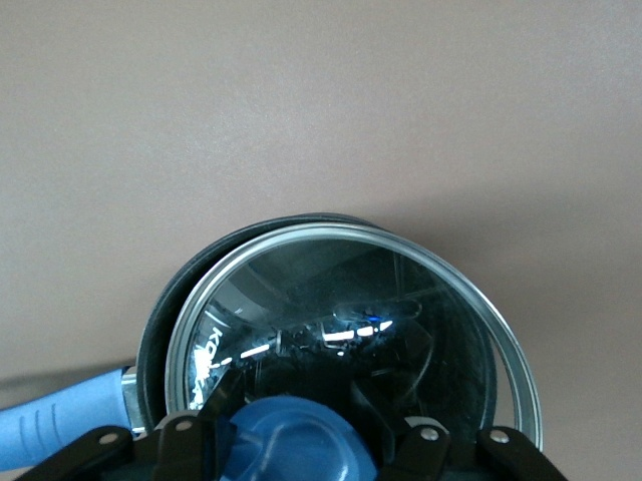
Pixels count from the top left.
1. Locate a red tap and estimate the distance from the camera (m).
I can't see the red tap here.
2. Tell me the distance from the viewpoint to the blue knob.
0.125 m
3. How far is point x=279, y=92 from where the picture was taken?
0.240 m
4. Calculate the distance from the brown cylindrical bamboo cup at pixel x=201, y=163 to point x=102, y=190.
This photo doesn't show any brown cylindrical bamboo cup.
